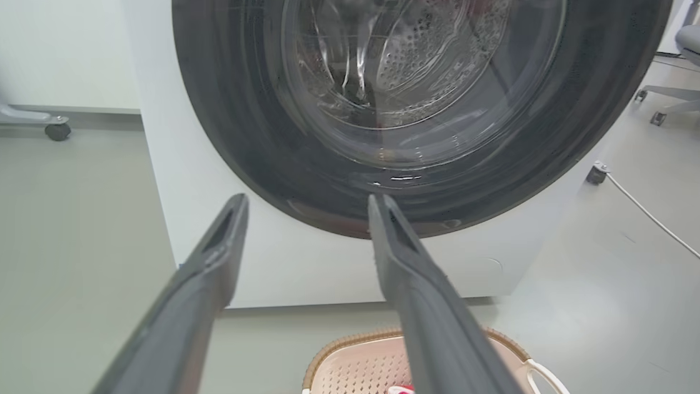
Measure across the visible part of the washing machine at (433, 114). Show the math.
Real size ≈ 56.0 cm
Edge pixels: (142, 114), (618, 114)
Size in the image = 618 − 142 = 476 px
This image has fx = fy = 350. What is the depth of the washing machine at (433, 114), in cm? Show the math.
Distance from the camera = focal length × real size ÷ size in the image = 350 × 56.0 ÷ 476 = 41.2 cm
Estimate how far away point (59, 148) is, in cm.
101.1
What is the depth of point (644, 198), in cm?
116.6
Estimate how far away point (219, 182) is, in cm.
45.3
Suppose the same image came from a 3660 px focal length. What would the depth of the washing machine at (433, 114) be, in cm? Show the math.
Distance from the camera = focal length × real size ÷ size in the image = 3660 × 56.0 ÷ 476 = 430.6 cm
